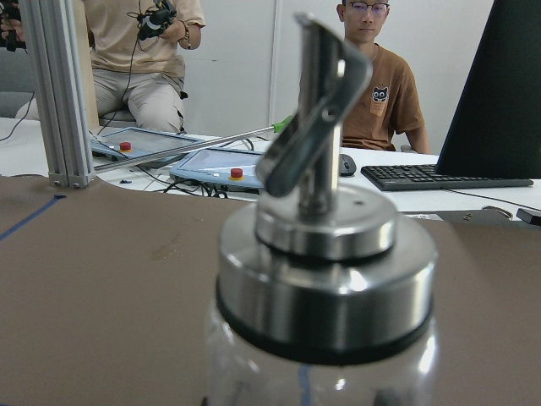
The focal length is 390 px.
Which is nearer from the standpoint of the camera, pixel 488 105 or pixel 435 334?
pixel 435 334

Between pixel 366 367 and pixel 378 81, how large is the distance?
5.085 ft

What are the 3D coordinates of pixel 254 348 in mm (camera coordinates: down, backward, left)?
(77, -205, 9)

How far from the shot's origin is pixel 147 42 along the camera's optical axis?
1.62 m

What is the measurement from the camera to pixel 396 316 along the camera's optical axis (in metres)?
0.20

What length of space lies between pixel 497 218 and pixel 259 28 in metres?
1.98

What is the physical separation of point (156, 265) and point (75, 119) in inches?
11.06

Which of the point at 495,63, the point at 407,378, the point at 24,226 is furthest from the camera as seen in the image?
the point at 495,63

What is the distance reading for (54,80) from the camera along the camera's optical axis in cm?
56.4

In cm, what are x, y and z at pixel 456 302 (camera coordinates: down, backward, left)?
(11.3, -43.7, -20.7)

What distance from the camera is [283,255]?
0.661 feet

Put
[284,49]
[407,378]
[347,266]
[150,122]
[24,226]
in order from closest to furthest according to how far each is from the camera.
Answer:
[347,266]
[407,378]
[24,226]
[150,122]
[284,49]

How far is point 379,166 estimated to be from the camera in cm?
108.7

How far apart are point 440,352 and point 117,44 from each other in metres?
1.69

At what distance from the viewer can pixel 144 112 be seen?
1.43 m

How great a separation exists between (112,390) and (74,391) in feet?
0.10

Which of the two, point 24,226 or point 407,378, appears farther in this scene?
point 24,226

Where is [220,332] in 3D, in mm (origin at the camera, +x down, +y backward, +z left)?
(75, -222, 29)

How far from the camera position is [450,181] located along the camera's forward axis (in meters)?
1.01

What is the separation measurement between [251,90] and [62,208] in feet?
6.65

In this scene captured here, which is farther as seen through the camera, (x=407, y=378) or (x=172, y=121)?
(x=172, y=121)

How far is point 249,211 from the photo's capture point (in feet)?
0.80

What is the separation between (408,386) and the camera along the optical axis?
0.23m
